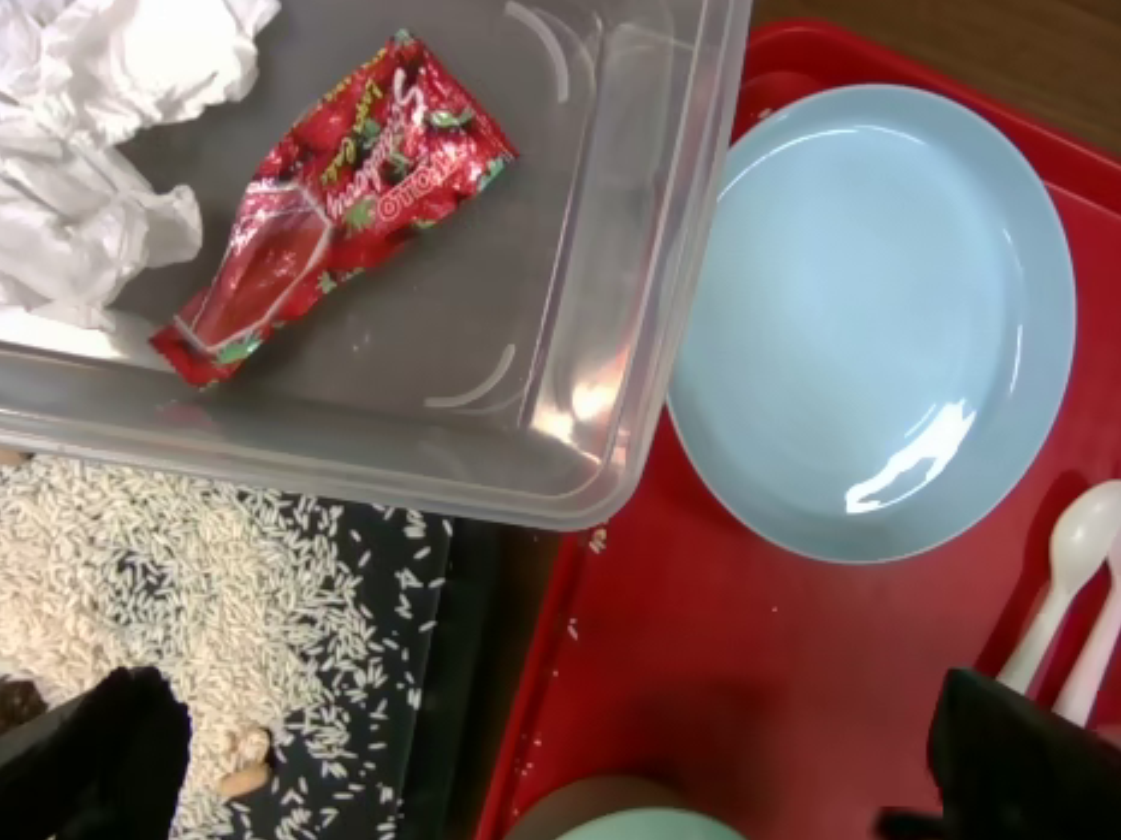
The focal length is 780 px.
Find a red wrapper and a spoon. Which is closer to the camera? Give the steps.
Red wrapper: at (330, 203), depth ≈ 25.9 cm
Spoon: at (1062, 564), depth ≈ 35.3 cm
Comparison: 25.9 < 35.3
Answer: red wrapper
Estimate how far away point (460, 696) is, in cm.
30.1
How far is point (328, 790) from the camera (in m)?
0.293
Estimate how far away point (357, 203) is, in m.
0.261
